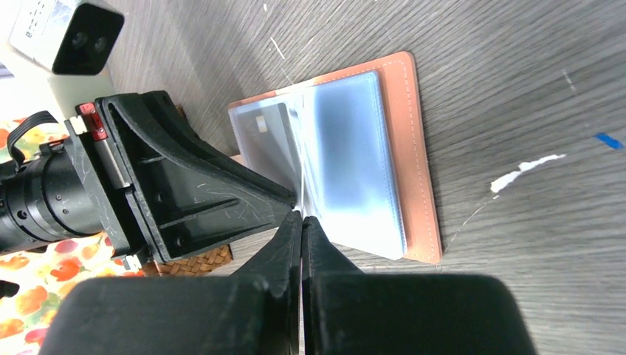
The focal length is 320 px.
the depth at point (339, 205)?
around 18.5 centimetres
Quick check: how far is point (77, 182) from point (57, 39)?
around 7.5 centimetres
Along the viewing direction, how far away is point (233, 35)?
around 22.3 centimetres
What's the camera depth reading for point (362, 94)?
around 15.1 centimetres
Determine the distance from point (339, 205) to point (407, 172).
around 4.8 centimetres
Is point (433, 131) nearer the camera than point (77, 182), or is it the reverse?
point (433, 131)
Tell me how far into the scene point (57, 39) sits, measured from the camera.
around 15.9 centimetres
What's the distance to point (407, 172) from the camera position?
around 15.3 centimetres
